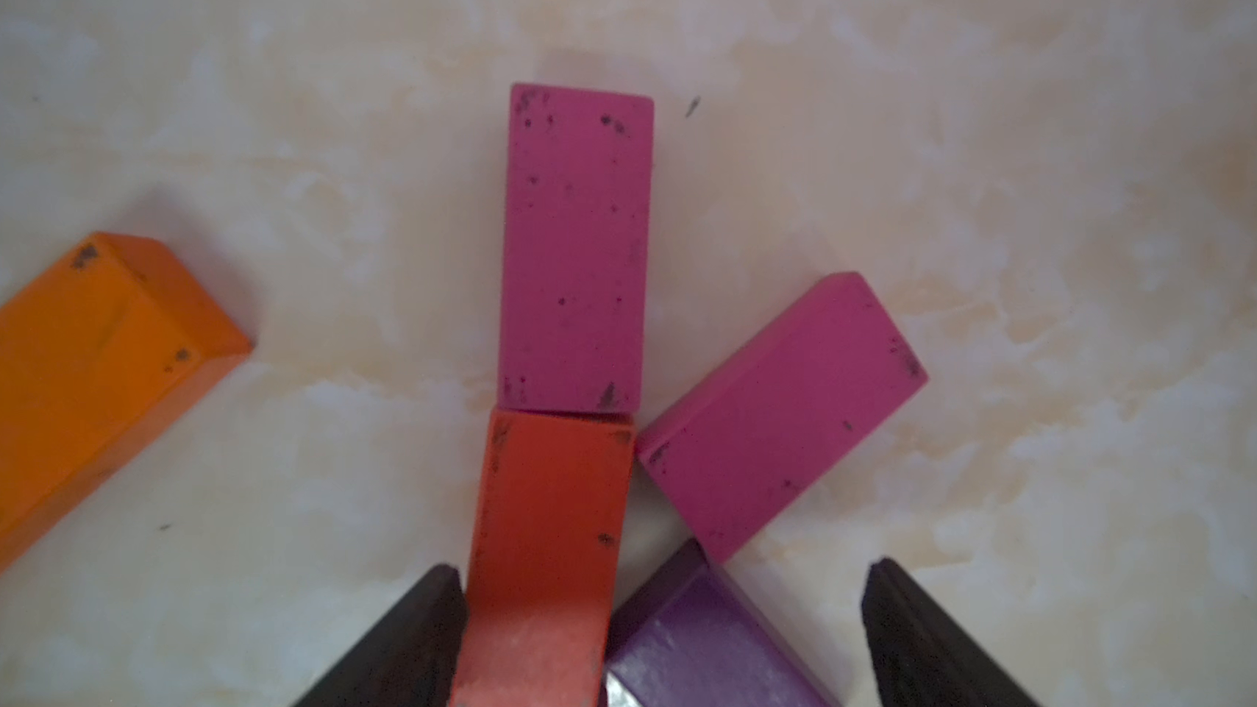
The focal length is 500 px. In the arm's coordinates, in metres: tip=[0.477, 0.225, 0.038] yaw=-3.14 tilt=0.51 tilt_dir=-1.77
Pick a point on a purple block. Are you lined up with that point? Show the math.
Purple block: pixel (721, 670)
Where the gripper would land: (648, 540)
Error right in the image: about 0.015 m
Error up in the image: about -0.021 m
Image right, in the arm's axes = (cos(yaw), sin(yaw)) = (cos(-3.14), sin(-3.14)) = (-1.000, -0.002)
Image up, in the arm's axes = (-sin(yaw), cos(yaw)) = (0.002, -1.000)
Move = error right * image right + error up * image up = 0.015 * (-1.000, -0.002) + (-0.021) * (0.002, -1.000) = (-0.015, 0.021) m
Target = tip + move = (0.477, 0.225) + (-0.015, 0.021) = (0.462, 0.246) m
Length of the move = sqrt((-0.015)^2 + 0.021^2) = 0.026 m
Lined up (within 0.02 m)? 0.026 >= 0.02, so no
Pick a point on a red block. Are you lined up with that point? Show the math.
Red block: pixel (544, 555)
Where the gripper would land: (648, 540)
Error right in the image: about -0.023 m
Error up in the image: about 0.003 m
Image right, in the arm's axes = (cos(yaw), sin(yaw)) = (cos(-3.14), sin(-3.14)) = (-1.000, -0.002)
Image up, in the arm's axes = (-sin(yaw), cos(yaw)) = (0.002, -1.000)
Move = error right * image right + error up * image up = -0.023 * (-1.000, -0.002) + 0.003 * (0.002, -1.000) = (0.023, -0.003) m
Target = tip + move = (0.477, 0.225) + (0.023, -0.003) = (0.500, 0.222) m
Length of the move = sqrt(0.023^2 + (-0.003)^2) = 0.023 m
Lined up (within 0.02 m)? 0.023 >= 0.02, so no
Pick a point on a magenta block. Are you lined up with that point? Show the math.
Magenta block: pixel (577, 249)
Where the gripper would land: (648, 540)
Error right in the image: about -0.017 m
Error up in the image: about 0.062 m
Image right, in the arm's axes = (cos(yaw), sin(yaw)) = (cos(-3.14), sin(-3.14)) = (-1.000, -0.002)
Image up, in the arm's axes = (-sin(yaw), cos(yaw)) = (0.002, -1.000)
Move = error right * image right + error up * image up = -0.017 * (-1.000, -0.002) + 0.062 * (0.002, -1.000) = (0.017, -0.062) m
Target = tip + move = (0.477, 0.225) + (0.017, -0.062) = (0.494, 0.163) m
Length of the move = sqrt(0.017^2 + (-0.062)^2) = 0.064 m
Lined up (within 0.02 m)? 0.064 >= 0.02, so no
